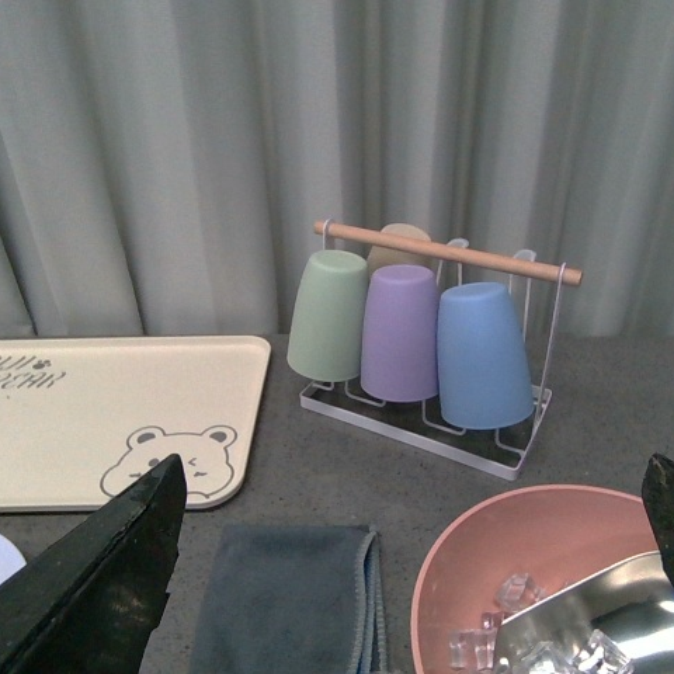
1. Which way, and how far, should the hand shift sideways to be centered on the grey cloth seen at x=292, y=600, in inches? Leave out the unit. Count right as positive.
-2.1
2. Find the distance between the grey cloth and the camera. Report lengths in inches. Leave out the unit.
14.9
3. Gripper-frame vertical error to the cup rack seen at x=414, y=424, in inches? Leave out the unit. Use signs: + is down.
10.5
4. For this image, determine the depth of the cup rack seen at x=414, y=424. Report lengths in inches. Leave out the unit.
21.2
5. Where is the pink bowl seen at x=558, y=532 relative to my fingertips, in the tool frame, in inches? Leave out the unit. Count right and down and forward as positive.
4.6, 8.1, 6.5
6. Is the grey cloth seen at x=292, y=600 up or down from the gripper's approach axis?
down
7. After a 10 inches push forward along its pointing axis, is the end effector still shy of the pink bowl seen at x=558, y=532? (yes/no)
No
